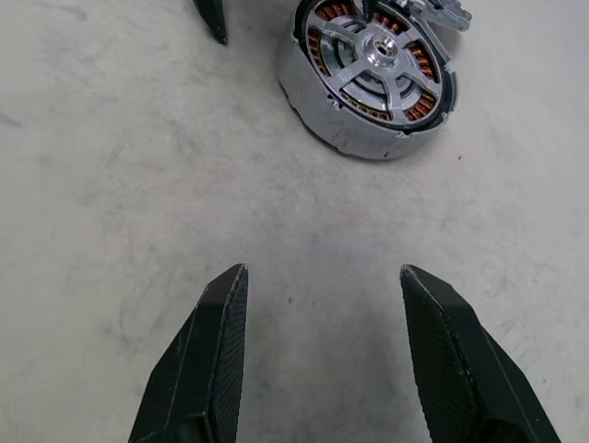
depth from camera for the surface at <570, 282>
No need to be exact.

8 inches.

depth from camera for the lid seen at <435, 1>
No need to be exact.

9 inches.

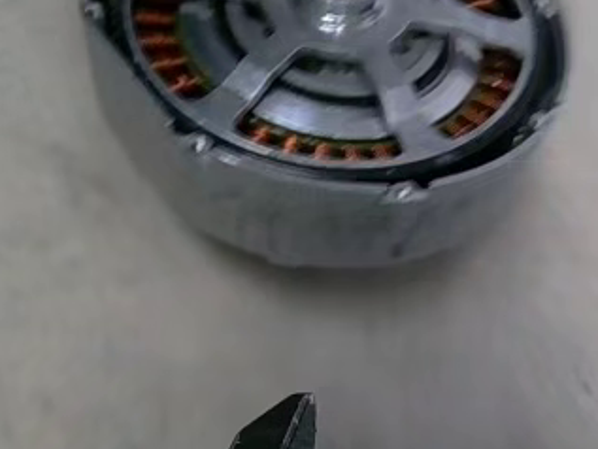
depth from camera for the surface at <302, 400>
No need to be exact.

4 inches.

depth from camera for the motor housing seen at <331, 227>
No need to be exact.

5 inches.

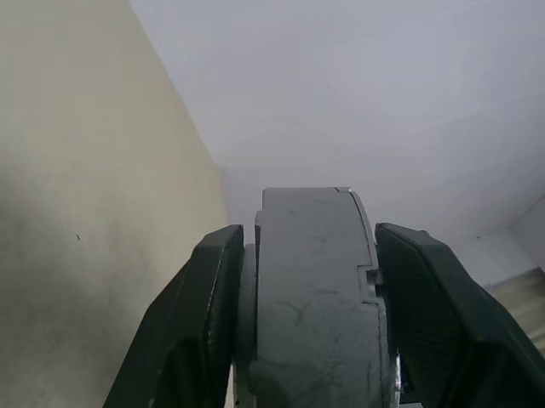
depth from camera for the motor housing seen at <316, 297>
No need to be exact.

3 inches.

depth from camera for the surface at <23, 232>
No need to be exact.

5 inches.

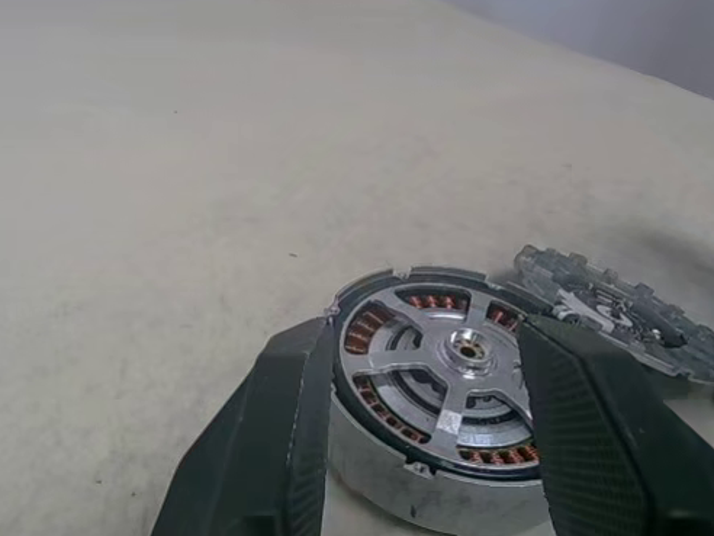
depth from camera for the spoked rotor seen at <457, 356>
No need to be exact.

6 inches.

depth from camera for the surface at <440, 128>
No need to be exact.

15 inches.

